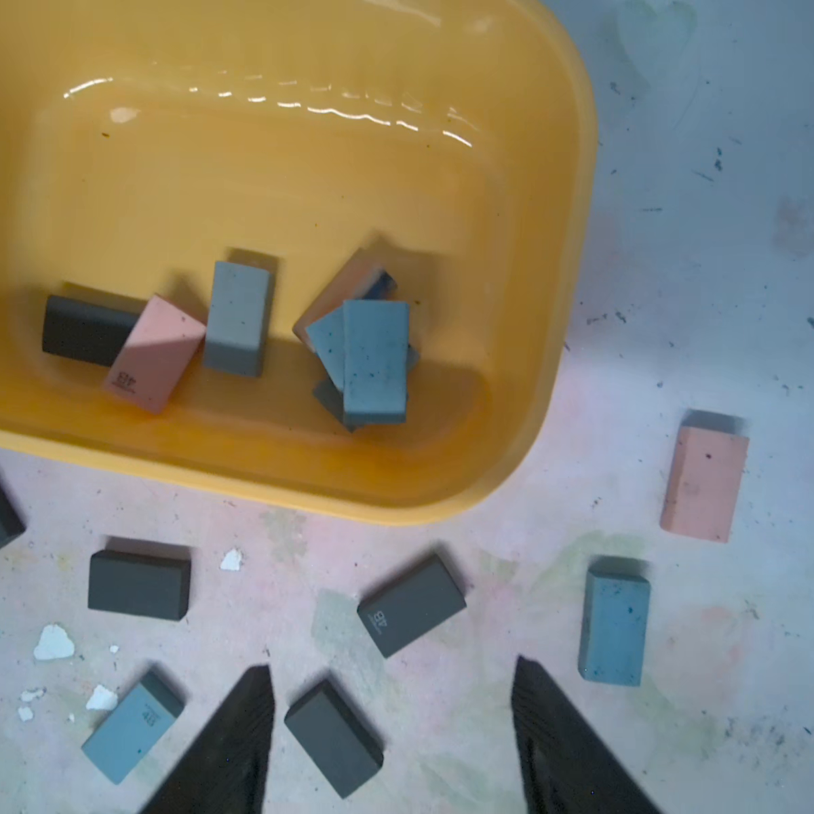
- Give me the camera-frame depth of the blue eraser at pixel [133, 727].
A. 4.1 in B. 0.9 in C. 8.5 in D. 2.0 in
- C
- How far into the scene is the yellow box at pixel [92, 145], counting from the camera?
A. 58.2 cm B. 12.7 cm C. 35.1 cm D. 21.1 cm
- D
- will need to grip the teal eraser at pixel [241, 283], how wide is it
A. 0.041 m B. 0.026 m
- B
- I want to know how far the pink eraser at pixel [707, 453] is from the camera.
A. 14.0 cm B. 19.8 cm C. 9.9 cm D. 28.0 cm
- B
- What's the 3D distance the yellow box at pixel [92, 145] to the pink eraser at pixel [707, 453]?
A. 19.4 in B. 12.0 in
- B
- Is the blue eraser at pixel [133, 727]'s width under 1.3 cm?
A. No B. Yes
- A
